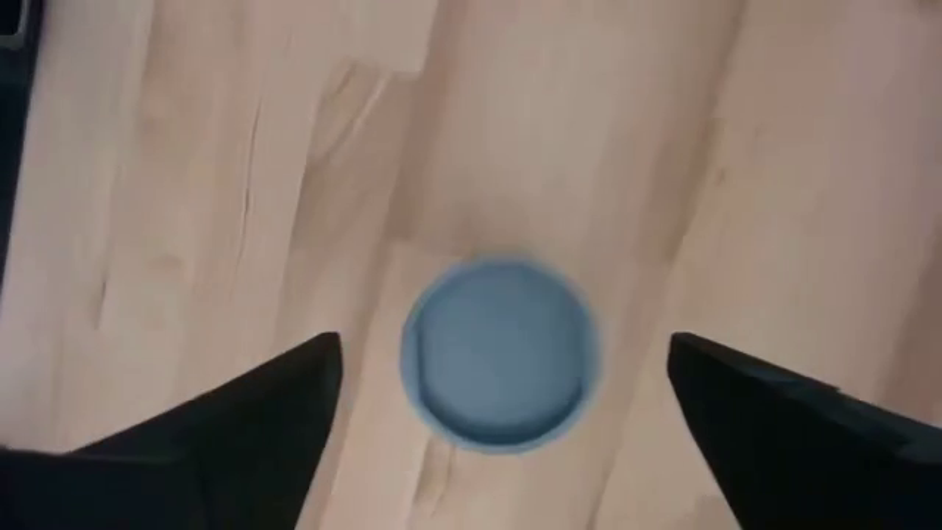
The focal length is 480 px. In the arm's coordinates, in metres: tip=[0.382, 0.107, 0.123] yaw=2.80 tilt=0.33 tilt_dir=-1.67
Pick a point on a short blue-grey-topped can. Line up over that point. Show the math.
Short blue-grey-topped can: at (498, 367)
Where the gripper would land: (510, 318)
Gap right in the image ≈ -0.004 m
Gap up in the image ≈ -0.016 m
Image right, in the arm's axes = (cos(yaw), sin(yaw)) = (cos(2.80), sin(2.80)) = (-0.942, 0.335)
Image up, in the arm's axes = (-sin(yaw), cos(yaw)) = (-0.335, -0.942)
Move = gap right × image right + gap up × image up = -0.004 × (-0.942, 0.335) + (-0.016) × (-0.335, -0.942) = (0.009, 0.014) m
New position = tip + move = (0.382, 0.107) + (0.009, 0.014) = (0.391, 0.121) m
Length of the move = √(0.009² + 0.014²) = 0.017 m
Lined up before moving (within 0.02 m)? 0.017 < 0.02, so yes
